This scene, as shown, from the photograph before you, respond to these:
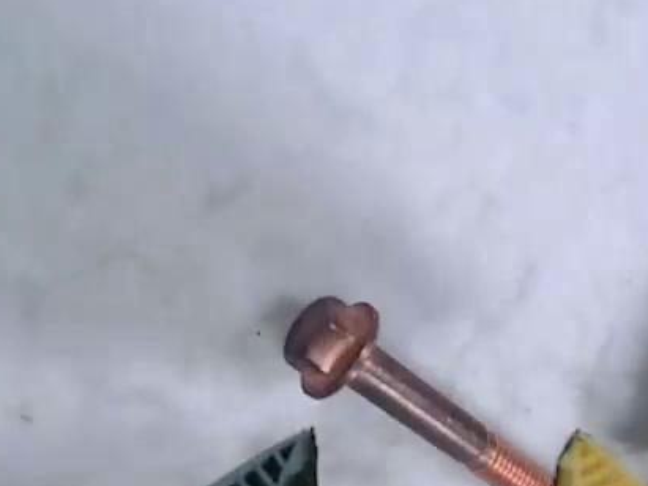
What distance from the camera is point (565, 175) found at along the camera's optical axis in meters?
0.15

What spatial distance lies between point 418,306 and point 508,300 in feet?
0.07

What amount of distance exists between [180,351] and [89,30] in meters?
0.06

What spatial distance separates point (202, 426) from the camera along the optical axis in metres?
0.14

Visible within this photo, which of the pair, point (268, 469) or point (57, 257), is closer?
point (268, 469)

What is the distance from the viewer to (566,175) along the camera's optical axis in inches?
5.90

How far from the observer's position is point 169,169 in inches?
5.22

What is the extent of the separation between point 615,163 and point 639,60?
0.02 m

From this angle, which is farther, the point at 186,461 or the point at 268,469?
the point at 186,461

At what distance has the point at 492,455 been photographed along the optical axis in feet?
0.48

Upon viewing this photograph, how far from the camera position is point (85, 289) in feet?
0.43

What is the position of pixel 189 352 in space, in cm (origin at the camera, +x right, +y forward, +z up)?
(-2.6, 13.8, -2.1)

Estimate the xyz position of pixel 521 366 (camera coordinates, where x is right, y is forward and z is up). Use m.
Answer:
(0.044, 0.154, -0.027)

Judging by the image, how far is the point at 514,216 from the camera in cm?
14.9

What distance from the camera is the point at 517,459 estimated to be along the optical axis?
15.0cm

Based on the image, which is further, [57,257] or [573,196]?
[573,196]

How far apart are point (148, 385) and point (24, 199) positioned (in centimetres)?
4.0

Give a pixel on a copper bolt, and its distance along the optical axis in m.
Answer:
[409,398], 0.139 m
